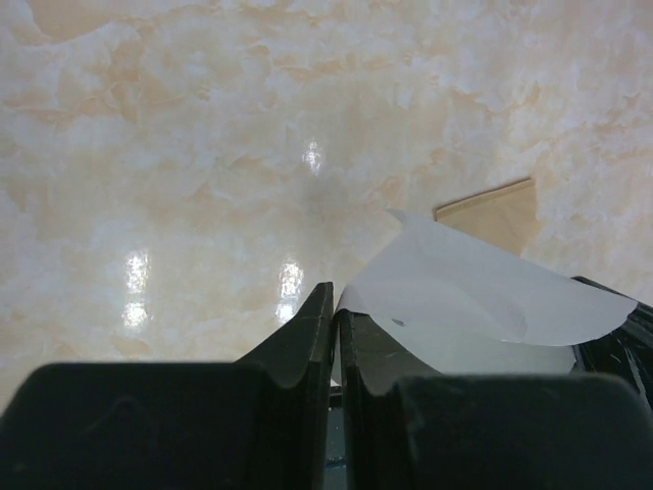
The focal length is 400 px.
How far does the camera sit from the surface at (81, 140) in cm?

22.4

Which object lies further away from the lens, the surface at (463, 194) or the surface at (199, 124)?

surface at (463, 194)

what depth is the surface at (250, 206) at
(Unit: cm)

27.4

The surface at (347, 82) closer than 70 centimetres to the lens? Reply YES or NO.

YES

